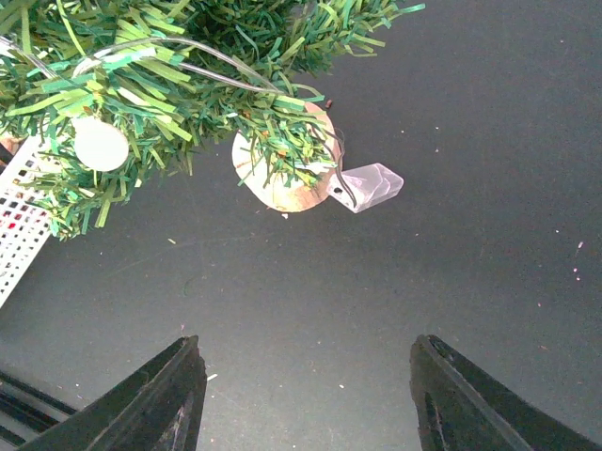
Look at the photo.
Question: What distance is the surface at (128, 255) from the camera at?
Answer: 15.4 inches.

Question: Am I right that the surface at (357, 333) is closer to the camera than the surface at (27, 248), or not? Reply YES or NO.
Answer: YES.

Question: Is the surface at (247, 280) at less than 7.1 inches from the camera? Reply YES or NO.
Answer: NO.

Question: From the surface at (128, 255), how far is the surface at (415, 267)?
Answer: 11.5 inches.

